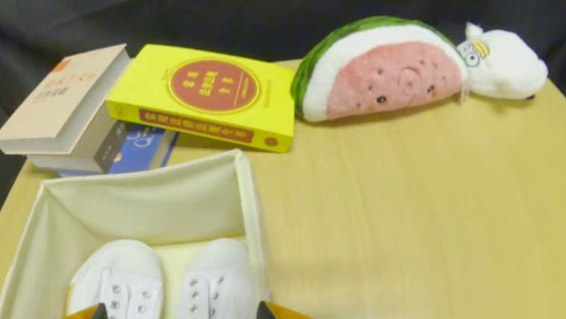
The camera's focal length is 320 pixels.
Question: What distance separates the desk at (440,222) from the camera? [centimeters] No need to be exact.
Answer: 36 centimeters.

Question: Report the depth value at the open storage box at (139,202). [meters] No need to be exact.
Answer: Maybe 0.27 meters.

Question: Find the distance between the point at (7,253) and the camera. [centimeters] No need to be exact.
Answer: About 35 centimeters from the camera.

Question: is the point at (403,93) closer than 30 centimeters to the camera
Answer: nope

